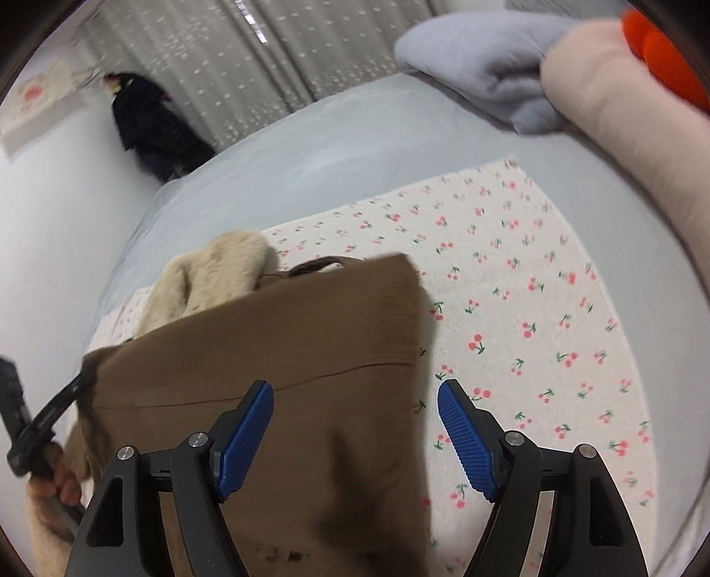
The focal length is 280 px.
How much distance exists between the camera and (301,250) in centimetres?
37.8

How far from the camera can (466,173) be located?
359mm

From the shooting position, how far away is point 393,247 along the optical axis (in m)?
0.315

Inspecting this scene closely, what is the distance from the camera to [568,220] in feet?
0.805

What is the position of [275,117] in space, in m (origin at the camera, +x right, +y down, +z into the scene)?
(-0.663, -1.455, 1.956)

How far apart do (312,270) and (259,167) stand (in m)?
0.582

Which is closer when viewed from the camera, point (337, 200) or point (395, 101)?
point (337, 200)

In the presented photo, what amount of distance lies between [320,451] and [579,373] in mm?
208

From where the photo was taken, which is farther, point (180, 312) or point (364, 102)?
point (364, 102)

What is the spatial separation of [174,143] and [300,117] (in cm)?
166.5

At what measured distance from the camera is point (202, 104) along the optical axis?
1725mm

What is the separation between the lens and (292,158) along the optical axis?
652mm

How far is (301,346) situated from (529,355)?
0.186 metres

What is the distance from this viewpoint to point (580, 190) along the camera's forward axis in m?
0.263

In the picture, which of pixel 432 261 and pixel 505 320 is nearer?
pixel 505 320

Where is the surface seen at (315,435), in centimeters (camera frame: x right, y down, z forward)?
(-2.9, 10.5, 17.9)

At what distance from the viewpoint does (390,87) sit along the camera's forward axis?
0.818 metres

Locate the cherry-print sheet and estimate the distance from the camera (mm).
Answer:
(534, 310), 206 mm
